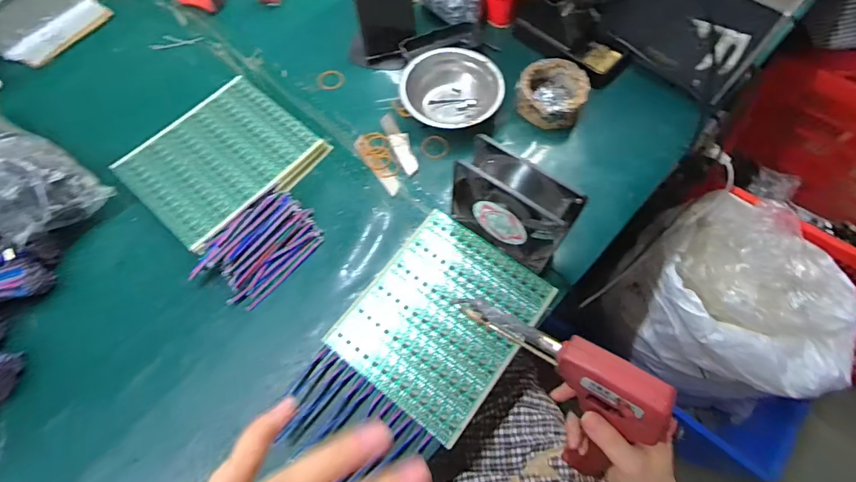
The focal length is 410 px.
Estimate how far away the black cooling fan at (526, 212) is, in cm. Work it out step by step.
Endpoints: (455, 162), (566, 234)
Physical span ≈ 13.4 cm
Apparent span = sqrt((566 - 455)^2 + (234 - 162)^2) = 132 px
Depth = focal length * physical span / apparent span = 410 * 13.4 / 132 = 41.6 cm
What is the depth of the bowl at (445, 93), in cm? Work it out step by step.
Endpoints: (398, 89), (505, 89)
Physical span ≈ 13.7 cm
Apparent span = 505 - 398 = 107 px
Depth = focal length * physical span / apparent span = 410 * 13.7 / 107 = 52.5 cm
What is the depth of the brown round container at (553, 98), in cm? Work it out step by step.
Endpoints: (515, 90), (590, 90)
Physical span ≈ 9.7 cm
Apparent span = 590 - 515 = 75 px
Depth = focal length * physical span / apparent span = 410 * 9.7 / 75 = 53.0 cm
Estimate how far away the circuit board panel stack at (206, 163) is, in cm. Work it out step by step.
Endpoints: (152, 212), (292, 114)
Physical span ≈ 21.0 cm
Apparent span = sqrt((292 - 152)^2 + (212 - 114)^2) = 171 px
Depth = focal length * physical span / apparent span = 410 * 21.0 / 171 = 50.4 cm
